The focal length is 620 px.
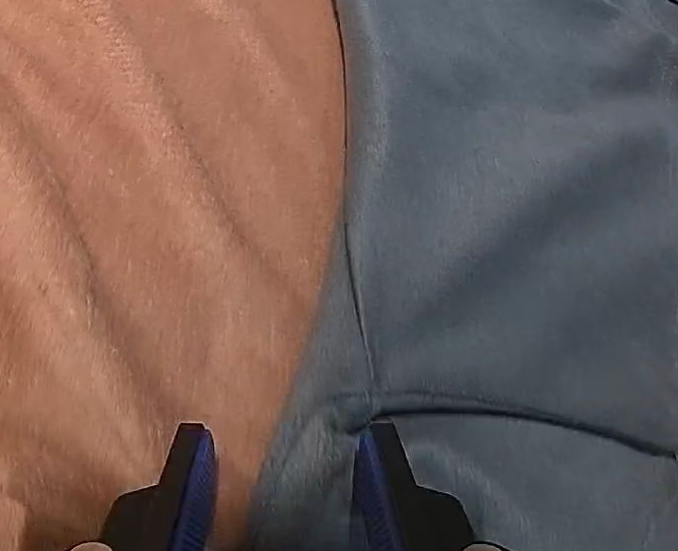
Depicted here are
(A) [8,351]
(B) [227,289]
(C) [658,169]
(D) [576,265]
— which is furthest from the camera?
(C) [658,169]

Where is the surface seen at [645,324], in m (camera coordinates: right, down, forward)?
(0.099, 0.016, 0.181)

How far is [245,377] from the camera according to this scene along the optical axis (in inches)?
5.43

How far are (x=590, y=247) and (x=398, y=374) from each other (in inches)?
3.27

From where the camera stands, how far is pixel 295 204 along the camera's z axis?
0.531ft

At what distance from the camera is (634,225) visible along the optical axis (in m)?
0.195

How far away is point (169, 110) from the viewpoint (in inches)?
6.21

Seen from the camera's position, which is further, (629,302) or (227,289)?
(629,302)

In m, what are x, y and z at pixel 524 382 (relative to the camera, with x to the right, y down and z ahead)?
(0.049, 0.028, 0.156)

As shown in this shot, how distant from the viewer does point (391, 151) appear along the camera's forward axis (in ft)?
0.553

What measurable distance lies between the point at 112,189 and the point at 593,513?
0.506 ft

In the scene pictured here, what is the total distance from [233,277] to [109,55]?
75 millimetres

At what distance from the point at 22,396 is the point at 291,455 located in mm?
60

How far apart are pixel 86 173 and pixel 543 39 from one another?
6.86 inches

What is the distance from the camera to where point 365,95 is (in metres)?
0.177

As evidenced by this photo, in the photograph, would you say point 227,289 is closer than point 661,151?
Yes

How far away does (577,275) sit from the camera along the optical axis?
0.578 ft

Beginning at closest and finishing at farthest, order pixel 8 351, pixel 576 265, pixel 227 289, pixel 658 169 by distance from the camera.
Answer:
pixel 8 351 → pixel 227 289 → pixel 576 265 → pixel 658 169

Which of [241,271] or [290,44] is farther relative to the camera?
[290,44]

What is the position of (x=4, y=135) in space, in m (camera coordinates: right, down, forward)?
(-0.085, -0.036, 0.138)

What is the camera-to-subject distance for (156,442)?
0.124 meters

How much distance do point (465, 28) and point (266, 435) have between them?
154 mm

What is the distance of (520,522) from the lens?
0.141 meters
